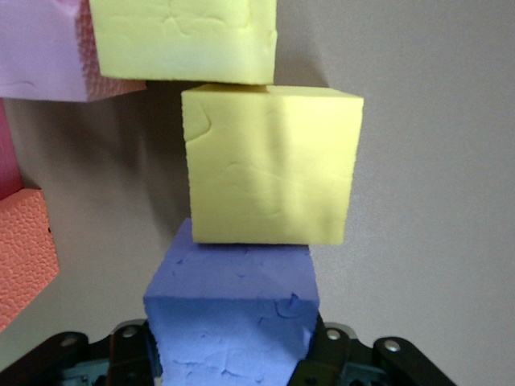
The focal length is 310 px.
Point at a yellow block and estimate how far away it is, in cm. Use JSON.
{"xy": [270, 149], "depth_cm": 11.2}
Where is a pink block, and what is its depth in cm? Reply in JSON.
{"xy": [29, 265], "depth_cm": 17.4}
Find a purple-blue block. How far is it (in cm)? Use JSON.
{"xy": [231, 309], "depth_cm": 10.7}
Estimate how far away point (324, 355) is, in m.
0.102
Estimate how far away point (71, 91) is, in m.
0.105
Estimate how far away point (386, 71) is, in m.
0.157
